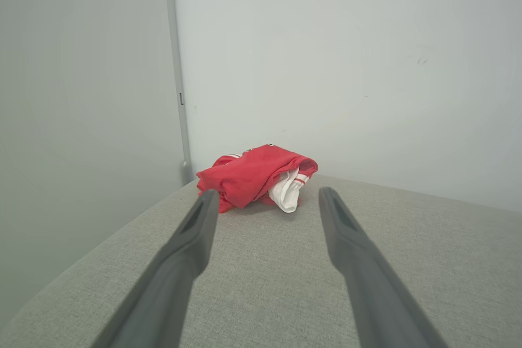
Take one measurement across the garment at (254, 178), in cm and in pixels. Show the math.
True span ≈ 16.0 cm
Opposite edges: (200, 178), (308, 178)
Span in the image = 308 − 200 = 108 px
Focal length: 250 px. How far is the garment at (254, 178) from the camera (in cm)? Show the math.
Distance from the camera = focal length × true span ÷ span in the image = 250 × 16.0 ÷ 108 = 37.0 cm
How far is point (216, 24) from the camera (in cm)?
67.4
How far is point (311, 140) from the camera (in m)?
0.719
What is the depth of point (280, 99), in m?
0.702
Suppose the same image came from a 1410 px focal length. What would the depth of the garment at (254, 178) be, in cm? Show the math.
Distance from the camera = focal length × true span ÷ span in the image = 1410 × 16.0 ÷ 108 = 208.9 cm
